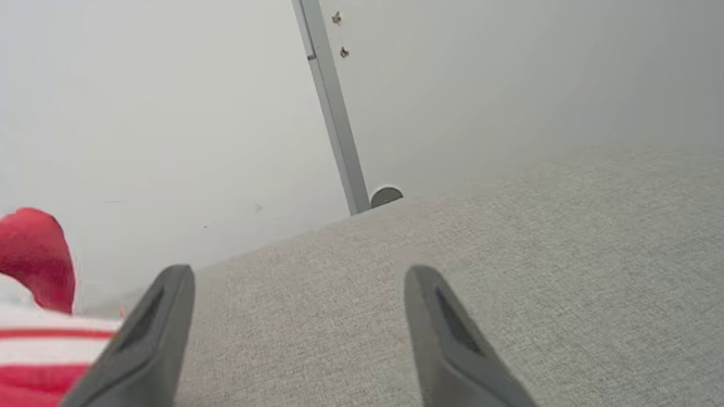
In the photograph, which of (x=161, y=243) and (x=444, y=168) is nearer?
(x=161, y=243)

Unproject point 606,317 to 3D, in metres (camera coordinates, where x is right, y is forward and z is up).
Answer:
(0.112, 0.267, -0.053)

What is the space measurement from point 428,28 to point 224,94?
25.2cm

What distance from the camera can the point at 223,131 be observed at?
554mm

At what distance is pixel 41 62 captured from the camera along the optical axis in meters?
0.480

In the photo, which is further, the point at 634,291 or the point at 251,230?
the point at 251,230

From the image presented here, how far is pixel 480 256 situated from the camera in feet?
1.080

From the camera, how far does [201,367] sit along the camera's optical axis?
28.9 centimetres

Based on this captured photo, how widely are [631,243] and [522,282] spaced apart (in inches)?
2.59

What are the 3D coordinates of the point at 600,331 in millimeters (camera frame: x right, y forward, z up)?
(106, 258, -57)

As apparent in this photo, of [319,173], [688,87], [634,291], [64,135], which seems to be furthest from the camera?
[688,87]

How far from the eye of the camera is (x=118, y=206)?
0.548 m

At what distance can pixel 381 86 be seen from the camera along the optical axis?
642 millimetres

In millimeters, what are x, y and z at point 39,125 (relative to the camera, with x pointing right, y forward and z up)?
(-319, 498, 77)

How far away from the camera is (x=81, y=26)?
0.480 meters

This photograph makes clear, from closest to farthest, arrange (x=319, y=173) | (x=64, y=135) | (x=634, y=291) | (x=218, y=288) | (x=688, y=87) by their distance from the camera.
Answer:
(x=634, y=291) < (x=218, y=288) < (x=64, y=135) < (x=319, y=173) < (x=688, y=87)

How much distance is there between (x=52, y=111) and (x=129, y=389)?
1.681 feet

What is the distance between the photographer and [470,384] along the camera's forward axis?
81 mm

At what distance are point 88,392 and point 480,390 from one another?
56 millimetres

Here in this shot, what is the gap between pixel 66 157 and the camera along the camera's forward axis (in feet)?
1.694

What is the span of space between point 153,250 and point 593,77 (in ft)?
1.886

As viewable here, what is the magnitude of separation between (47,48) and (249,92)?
19.9cm

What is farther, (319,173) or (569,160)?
(319,173)
